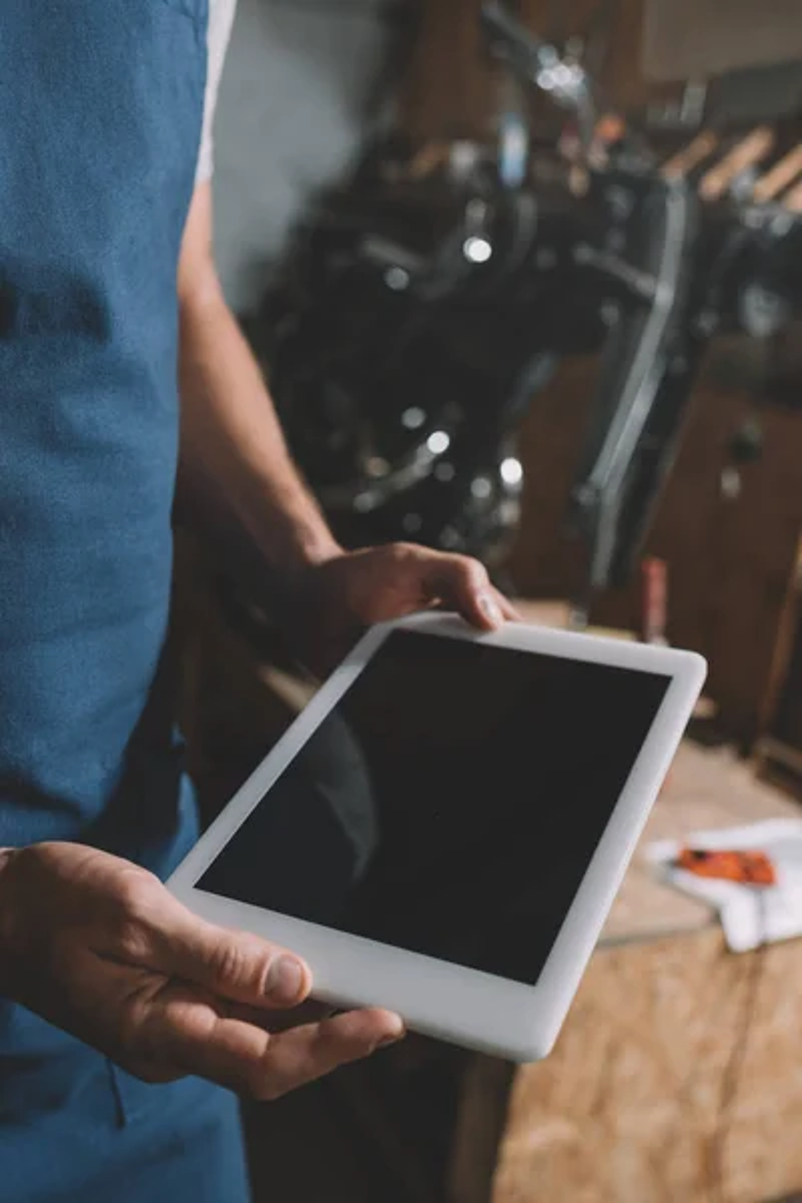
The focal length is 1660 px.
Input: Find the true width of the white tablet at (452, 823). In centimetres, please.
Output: ~18cm
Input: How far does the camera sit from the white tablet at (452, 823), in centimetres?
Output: ~74cm
